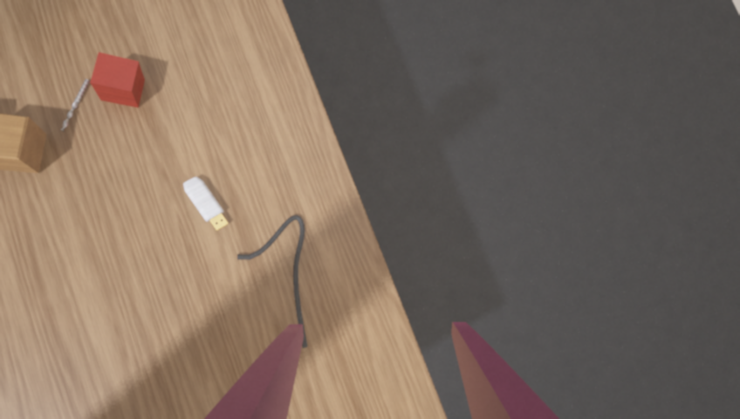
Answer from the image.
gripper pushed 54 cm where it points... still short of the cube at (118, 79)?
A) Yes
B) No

B

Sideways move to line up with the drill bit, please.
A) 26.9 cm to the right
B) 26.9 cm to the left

B

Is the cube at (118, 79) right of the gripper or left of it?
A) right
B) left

B

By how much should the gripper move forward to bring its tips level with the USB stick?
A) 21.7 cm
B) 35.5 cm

A

